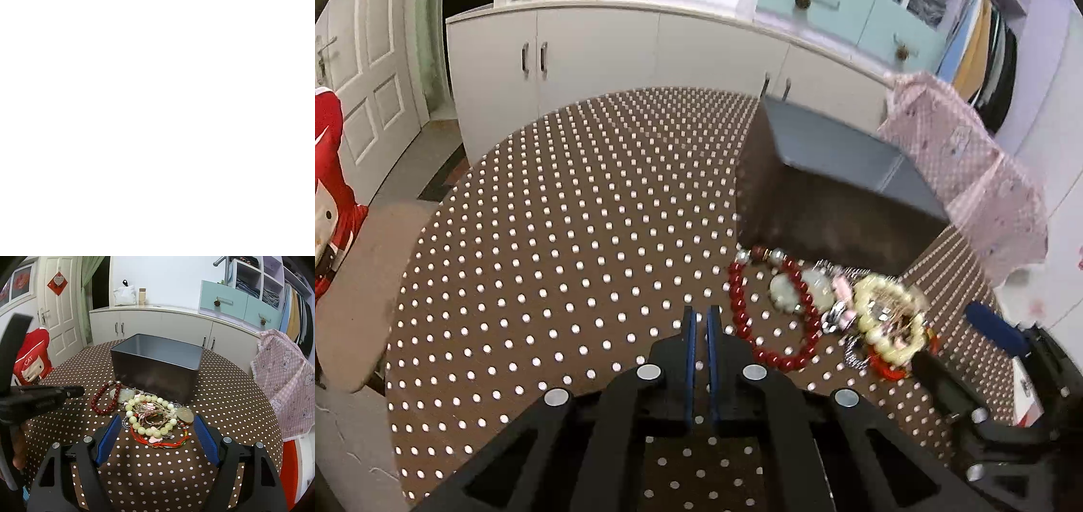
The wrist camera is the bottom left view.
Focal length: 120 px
- How far does the camera sit from the box near <157, 366> in mm? Roughly is fine. Leave out the unit.
= 161
- depth from camera for pixel <165, 411>
Use mm. Roughly is fine. Leave out the unit.
= 162
- Pixel <241, 429> — depth in mm? Roughly is fine. Leave out the unit.
= 149
- whats closer to the camera pixel <72, 338> or pixel <171, 410>
= pixel <171, 410>
- If you measured from the camera, would pixel <208, 429> or pixel <81, 356> be closer?
= pixel <208, 429>
- Compute the depth of pixel <64, 353> in camera coordinates. Use mm. Roughly is fine. Leave out the unit.
= 1453
- how far is it the box near <157, 366> to pixel <72, 338>
Use mm. Roughly is fine. Leave out the unit.
= 2103
